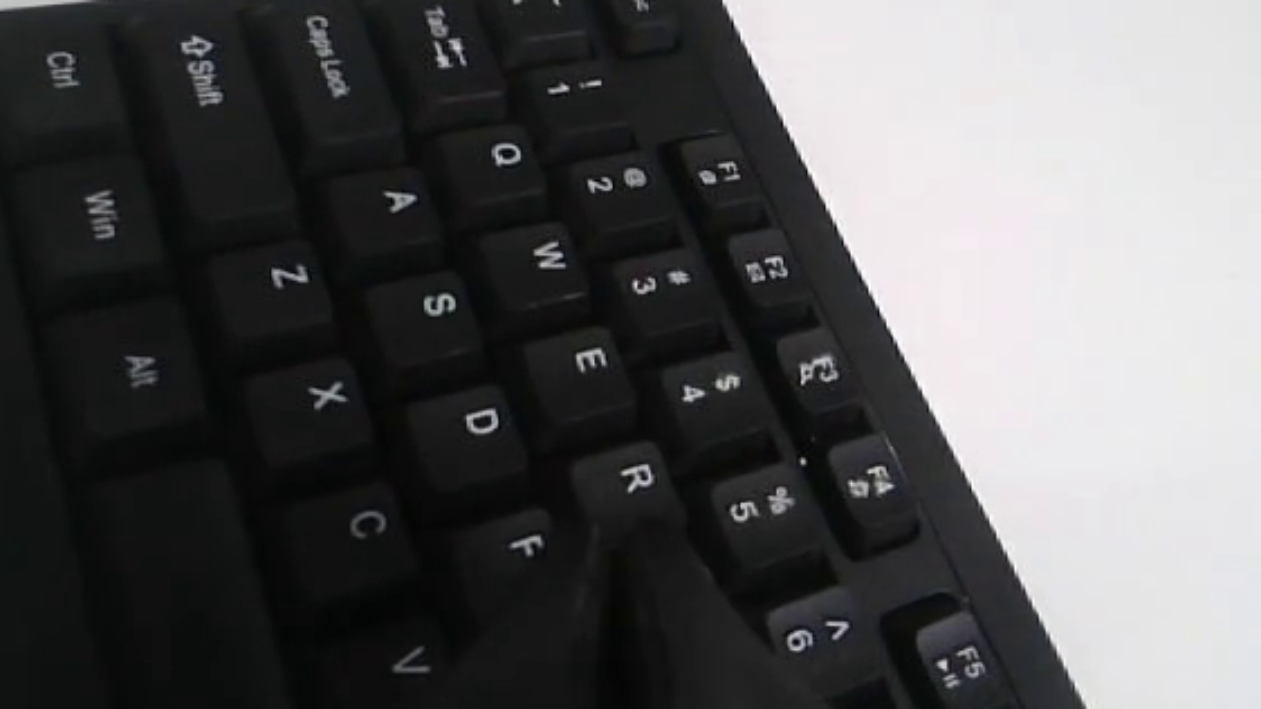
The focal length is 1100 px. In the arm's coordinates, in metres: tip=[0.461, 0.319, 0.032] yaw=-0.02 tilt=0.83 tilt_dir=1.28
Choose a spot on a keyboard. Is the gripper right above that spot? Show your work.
Keyboard: at (315, 292)
Spot straight below the gripper: (551, 688)
Gap right in the image ≈ -0.036 m
Gap up in the image ≈ 0.051 m
Image right, in the arm's axes = (cos(yaw), sin(yaw)) = (cos(-0.02), sin(-0.02)) = (1.000, -0.020)
Image up, in the arm's axes = (-sin(yaw), cos(yaw)) = (0.020, 1.000)
Move = gap right · image right + gap up · image up = -0.036 · (1.000, -0.020) + 0.051 · (0.020, 1.000) = (-0.035, 0.052) m
Goal = tip + move = (0.461, 0.319) + (-0.035, 0.052) = (0.426, 0.371) m
Distance to move = √((-0.035)² + 0.052²) = 0.063 m
Lined up (within 0.02 m)? 0.063 ≥ 0.02, so no
